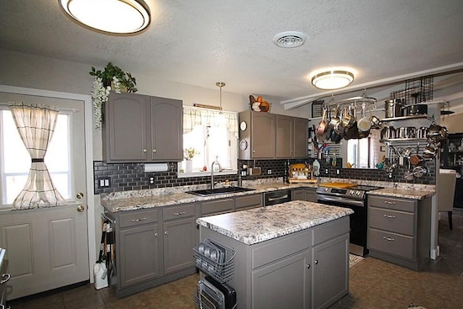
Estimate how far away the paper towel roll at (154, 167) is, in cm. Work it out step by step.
Edge pixels: (143, 167), (168, 167)
Actual size ≈ 33.0 cm
Size in the image = 168 - 143 = 25 px
Focal length ≈ 260 px
Depth = focal length × actual size / size in the image = 260 × 33.0 / 25 = 343.2 cm
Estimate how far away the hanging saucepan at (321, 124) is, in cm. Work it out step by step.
Edge pixels: (326, 108), (318, 136)
Actual size ≈ 37.0 cm
Size in the image = √((326 - 318)² + (136 - 108)²) = 29 px
Depth = focal length × actual size / size in the image = 260 × 37.0 / 29 = 331.7 cm
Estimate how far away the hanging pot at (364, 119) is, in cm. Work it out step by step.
Edge pixels: (364, 102), (364, 131)
Actual size ≈ 35.9 cm
Size in the image = 131 - 102 = 29 px
Depth = focal length × actual size / size in the image = 260 × 35.9 / 29 = 321.9 cm
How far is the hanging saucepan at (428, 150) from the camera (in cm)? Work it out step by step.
Edge pixels: (429, 143), (429, 158)
Actual size ≈ 21.3 cm
Size in the image = 158 - 143 = 15 px
Depth = focal length × actual size / size in the image = 260 × 21.3 / 15 = 369.2 cm
